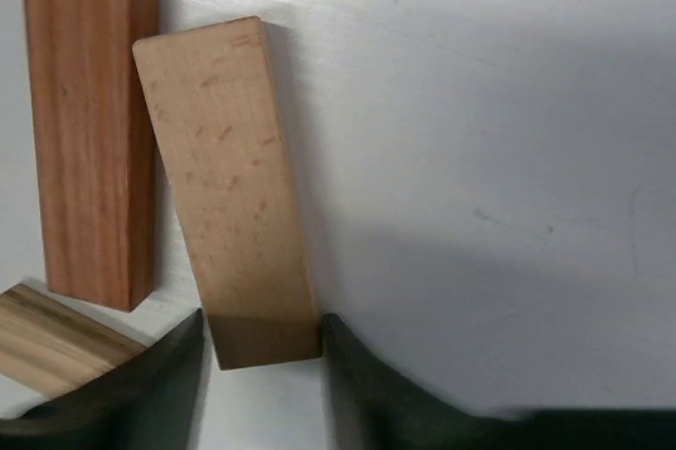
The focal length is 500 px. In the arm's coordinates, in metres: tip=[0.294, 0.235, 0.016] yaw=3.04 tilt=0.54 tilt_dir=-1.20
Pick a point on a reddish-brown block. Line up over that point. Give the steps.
Reddish-brown block: at (91, 138)
Where the gripper would land: (265, 324)
Error right in the image ~ -0.043 m
Error up in the image ~ 0.055 m
Image right, in the arm's axes = (cos(yaw), sin(yaw)) = (cos(3.04), sin(3.04)) = (-0.995, 0.101)
Image up, in the arm's axes = (-sin(yaw), cos(yaw)) = (-0.101, -0.995)
Move = error right * image right + error up * image up = -0.043 * (-0.995, 0.101) + 0.055 * (-0.101, -0.995) = (0.037, -0.059) m
New position = tip + move = (0.294, 0.235) + (0.037, -0.059) = (0.331, 0.176) m
Length of the move = sqrt(0.037**2 + (-0.059)**2) = 0.070 m
Lined up already (within 0.02 m)? 0.070 >= 0.02, so no
